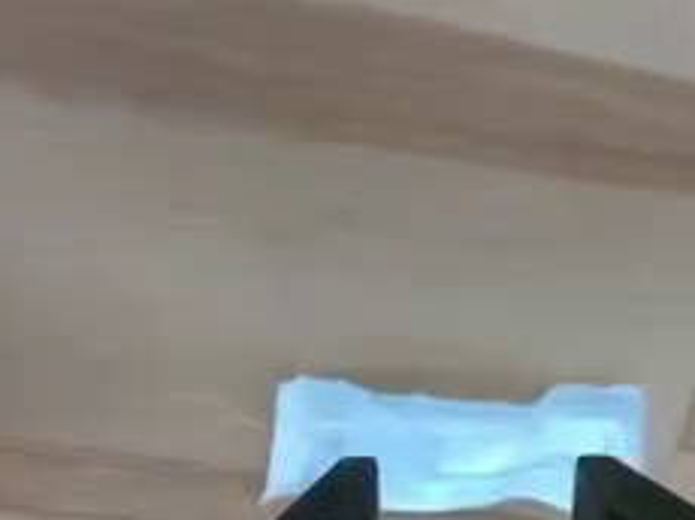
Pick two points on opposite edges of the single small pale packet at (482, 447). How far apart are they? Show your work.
Real size: about 5.9 cm
Endpoints: (274, 442), (643, 452)
Size in pixels = sqrt((643 - 274)^2 + (452 - 442)^2) = 369 px
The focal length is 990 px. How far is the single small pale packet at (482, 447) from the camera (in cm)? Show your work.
Distance = focal length * real size / size in pixels = 990 * 5.9 / 369 = 15.8 cm
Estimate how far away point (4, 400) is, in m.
0.152
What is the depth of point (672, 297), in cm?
14.9
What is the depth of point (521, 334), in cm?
15.0
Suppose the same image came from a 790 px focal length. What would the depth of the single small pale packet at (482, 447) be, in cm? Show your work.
Distance = focal length * real size / size in pixels = 790 * 5.9 / 369 = 12.6 cm
